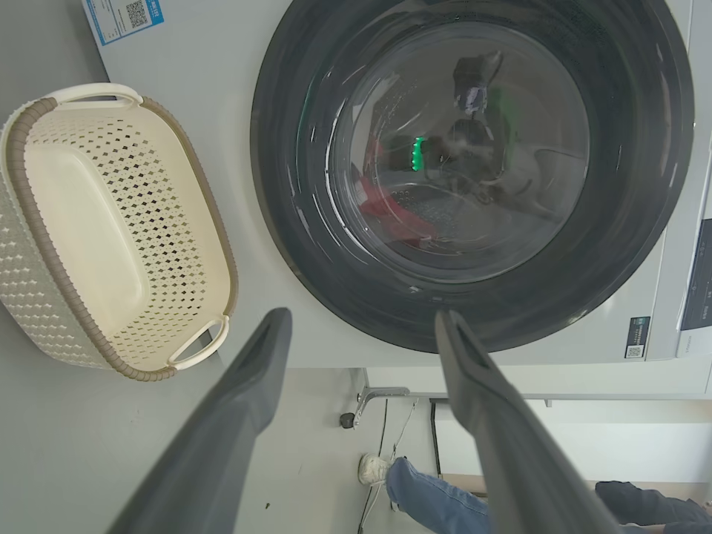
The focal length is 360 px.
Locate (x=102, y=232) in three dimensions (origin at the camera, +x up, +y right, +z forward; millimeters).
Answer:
(43, -313, 452)

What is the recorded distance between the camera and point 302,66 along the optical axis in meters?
0.377

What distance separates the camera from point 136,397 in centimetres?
49.0

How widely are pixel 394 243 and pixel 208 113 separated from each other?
0.281 m

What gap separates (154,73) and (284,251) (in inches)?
10.28

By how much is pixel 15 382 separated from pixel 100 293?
0.126 meters

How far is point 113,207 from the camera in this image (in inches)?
18.05

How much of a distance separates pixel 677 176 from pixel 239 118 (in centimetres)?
46.9

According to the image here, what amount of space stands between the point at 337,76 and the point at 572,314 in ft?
1.231

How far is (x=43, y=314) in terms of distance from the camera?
285 mm

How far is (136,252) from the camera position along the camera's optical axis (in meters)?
0.483

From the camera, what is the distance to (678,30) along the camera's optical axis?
0.293m

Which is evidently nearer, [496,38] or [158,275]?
[496,38]

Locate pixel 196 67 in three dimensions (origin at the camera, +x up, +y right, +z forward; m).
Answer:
(0.232, -0.184, 0.427)

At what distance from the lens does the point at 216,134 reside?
0.451m

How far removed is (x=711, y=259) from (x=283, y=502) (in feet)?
3.015

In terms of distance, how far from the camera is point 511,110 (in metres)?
0.399

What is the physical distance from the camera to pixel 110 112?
38.8 cm

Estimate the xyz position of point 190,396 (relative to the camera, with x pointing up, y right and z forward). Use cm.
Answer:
(-21.5, -27.2, 59.3)
